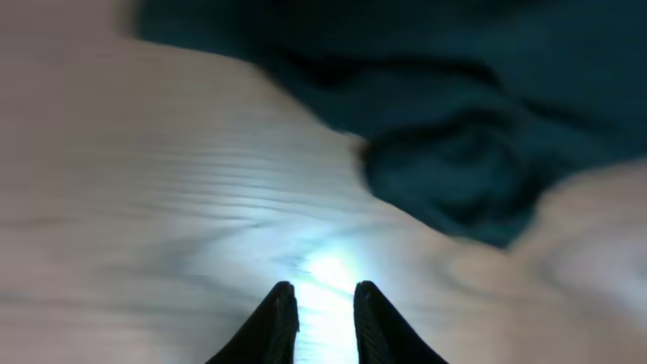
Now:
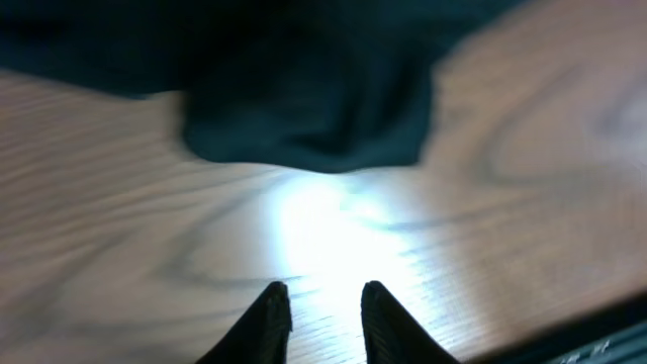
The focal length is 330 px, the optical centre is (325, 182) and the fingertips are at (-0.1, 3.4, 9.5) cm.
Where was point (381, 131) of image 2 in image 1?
[501, 218]
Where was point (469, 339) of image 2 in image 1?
out of view
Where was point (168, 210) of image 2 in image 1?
[312, 217]
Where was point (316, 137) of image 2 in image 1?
[452, 206]
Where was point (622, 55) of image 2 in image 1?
out of view
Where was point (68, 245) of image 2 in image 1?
[230, 214]
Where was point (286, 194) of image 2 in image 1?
[403, 236]
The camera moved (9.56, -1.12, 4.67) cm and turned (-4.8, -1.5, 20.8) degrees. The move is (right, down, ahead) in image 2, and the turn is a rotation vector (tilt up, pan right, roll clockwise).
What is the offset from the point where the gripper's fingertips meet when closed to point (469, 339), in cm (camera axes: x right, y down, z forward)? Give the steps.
Same point in image 1: out of view, so can't triangulate
Estimated depth ≈ 25.7 cm
Right of the camera ≈ 11.3 cm
Down from the camera ≈ 12.4 cm
Offset = (right, down, depth) − fingertips = (11.3, 12.4, 25.7) − (-0.1, 3.4, 9.5) = (11.4, 9.0, 16.2) cm
Between the fingers? no
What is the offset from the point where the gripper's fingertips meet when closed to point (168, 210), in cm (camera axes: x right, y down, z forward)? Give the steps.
Same point in image 1: (312, 217)
Lens distortion: small
Corrected for the turn = (312, 217) rotated by (4.8, 1.5, -20.8) degrees = (329, 191)
Shift in x = 329 − 168 = 161 px
Pixels from centre = 329 − 325 = 4 px
Depth = (focal length × move right − pixels from centre × move ahead) / shift = (330 × 9.56 − 4 × 4.67) / 161 = (3154.8 − 18.68) / 161 = 3136.12 / 161 = 19.5 cm
Right of the camera = (x − centre x) × depth / focal length = (168 − 325) × 19.5 / 330 = -9.3 cm
Down from the camera = (y − centre y) × depth / focal length = (210 − 182) × 19.5 / 330 = 1.7 cm
Offset = (right, down, depth) − fingertips = (-9.3, 1.7, 19.5) − (-0.1, 3.4, 9.5) = (-9.2, -1.7, 10.0) cm
Between the fingers? no
